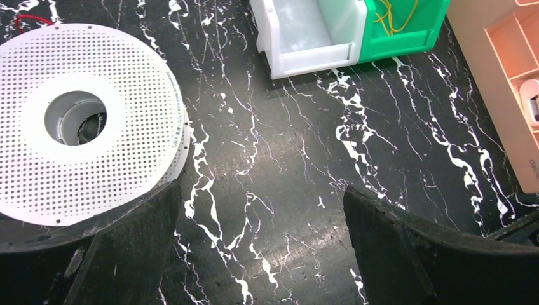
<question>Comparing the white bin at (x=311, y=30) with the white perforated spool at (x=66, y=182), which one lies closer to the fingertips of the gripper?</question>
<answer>white perforated spool</answer>
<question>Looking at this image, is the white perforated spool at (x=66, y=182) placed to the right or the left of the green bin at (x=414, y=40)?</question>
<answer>left</answer>
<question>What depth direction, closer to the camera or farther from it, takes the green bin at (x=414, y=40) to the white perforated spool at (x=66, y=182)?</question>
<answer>closer</answer>
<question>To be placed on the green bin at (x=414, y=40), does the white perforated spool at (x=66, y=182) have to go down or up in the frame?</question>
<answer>up</answer>
